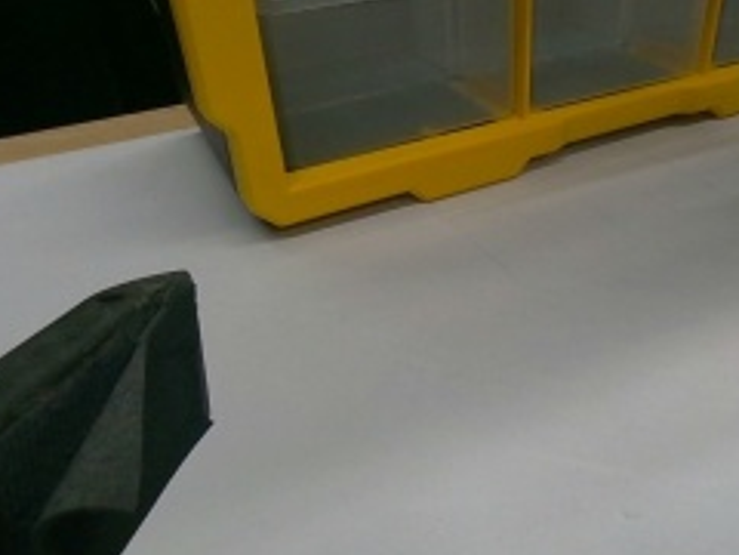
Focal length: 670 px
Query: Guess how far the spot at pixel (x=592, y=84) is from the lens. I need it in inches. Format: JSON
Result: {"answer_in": 12.8}
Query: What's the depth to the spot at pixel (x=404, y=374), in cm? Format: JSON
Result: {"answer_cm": 21.7}
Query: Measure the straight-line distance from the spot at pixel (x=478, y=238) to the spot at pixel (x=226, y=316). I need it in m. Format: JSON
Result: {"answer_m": 0.106}
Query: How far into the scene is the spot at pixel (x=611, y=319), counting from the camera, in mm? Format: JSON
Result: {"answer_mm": 228}
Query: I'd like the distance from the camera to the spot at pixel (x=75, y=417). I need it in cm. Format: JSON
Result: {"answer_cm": 6.9}
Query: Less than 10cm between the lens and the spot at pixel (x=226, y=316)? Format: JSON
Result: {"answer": false}
